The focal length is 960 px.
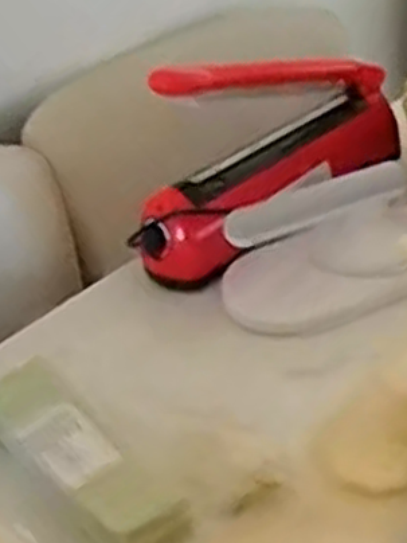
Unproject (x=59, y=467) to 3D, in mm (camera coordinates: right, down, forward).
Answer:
(-91, 122, 638)

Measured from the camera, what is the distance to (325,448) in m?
0.659

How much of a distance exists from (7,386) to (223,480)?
7.64 inches

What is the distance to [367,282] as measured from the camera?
2.608 feet

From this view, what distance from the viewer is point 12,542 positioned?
0.519m

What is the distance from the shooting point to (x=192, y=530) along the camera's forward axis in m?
0.607

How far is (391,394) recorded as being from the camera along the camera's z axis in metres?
0.649

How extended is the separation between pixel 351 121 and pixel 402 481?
393 mm

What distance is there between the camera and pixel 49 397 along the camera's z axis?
703 mm

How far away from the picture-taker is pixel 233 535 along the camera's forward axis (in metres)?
0.610

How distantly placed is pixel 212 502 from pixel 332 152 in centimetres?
40.2

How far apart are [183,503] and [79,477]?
7.2 centimetres

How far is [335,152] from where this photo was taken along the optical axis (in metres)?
0.904

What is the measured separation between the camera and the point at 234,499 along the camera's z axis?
2.009 feet

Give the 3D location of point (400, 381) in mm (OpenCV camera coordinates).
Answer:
(132, 72, 648)

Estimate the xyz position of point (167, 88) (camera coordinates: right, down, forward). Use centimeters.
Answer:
(-3.0, -14.9, 76.8)
